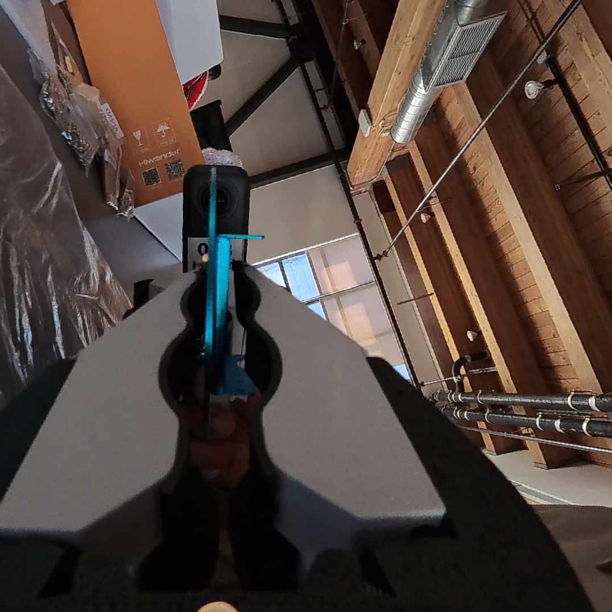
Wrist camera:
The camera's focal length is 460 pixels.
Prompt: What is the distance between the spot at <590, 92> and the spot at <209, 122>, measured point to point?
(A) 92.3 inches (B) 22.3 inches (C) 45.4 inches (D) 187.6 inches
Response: A

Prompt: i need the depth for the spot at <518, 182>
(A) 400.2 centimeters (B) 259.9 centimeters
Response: A

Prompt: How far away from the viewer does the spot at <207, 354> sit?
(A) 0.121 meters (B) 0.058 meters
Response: A

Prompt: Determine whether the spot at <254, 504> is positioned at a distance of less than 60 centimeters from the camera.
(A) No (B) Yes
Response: B

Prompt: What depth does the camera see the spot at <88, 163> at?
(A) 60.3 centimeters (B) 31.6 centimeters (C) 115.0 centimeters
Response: B

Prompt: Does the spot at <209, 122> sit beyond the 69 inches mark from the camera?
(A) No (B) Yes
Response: B

